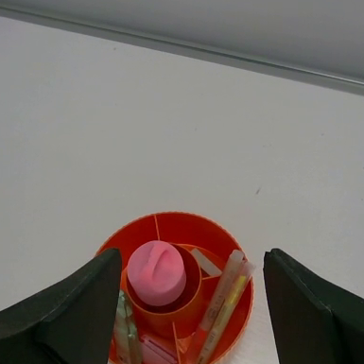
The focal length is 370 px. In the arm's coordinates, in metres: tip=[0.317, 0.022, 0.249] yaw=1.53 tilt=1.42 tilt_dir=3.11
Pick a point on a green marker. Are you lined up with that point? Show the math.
Green marker: pixel (126, 331)
Spot straight below the gripper: (209, 356)
Offset right in the image ≈ -0.071 m
Offset up in the image ≈ 0.018 m
Image right, in the arm's axes = (cos(yaw), sin(yaw)) = (cos(1.53), sin(1.53)) = (0.041, 0.999)
Image up, in the arm's axes = (-sin(yaw), cos(yaw)) = (-0.999, 0.041)
Move = offset right × image right + offset up × image up = -0.071 × (0.041, 0.999) + 0.018 × (-0.999, 0.041) = (-0.021, -0.070) m
New position = tip + move = (0.317, 0.022) + (-0.021, -0.070) = (0.296, -0.048) m
Distance to move = √((-0.021)² + (-0.070)²) = 0.073 m
Lined up (within 0.02 m)? 0.073 ≥ 0.02, so no
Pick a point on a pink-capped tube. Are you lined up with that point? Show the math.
Pink-capped tube: pixel (156, 273)
Spot straight below the gripper: (209, 356)
Offset right in the image ≈ -0.034 m
Offset up in the image ≈ 0.039 m
Image right, in the arm's axes = (cos(yaw), sin(yaw)) = (cos(1.53), sin(1.53)) = (0.041, 0.999)
Image up, in the arm's axes = (-sin(yaw), cos(yaw)) = (-0.999, 0.041)
Move = offset right × image right + offset up × image up = -0.034 × (0.041, 0.999) + 0.039 × (-0.999, 0.041) = (-0.040, -0.032) m
New position = tip + move = (0.317, 0.022) + (-0.040, -0.032) = (0.277, -0.010) m
Distance to move = √((-0.040)² + (-0.032)²) = 0.051 m
Lined up (within 0.02 m)? 0.051 ≥ 0.02, so no
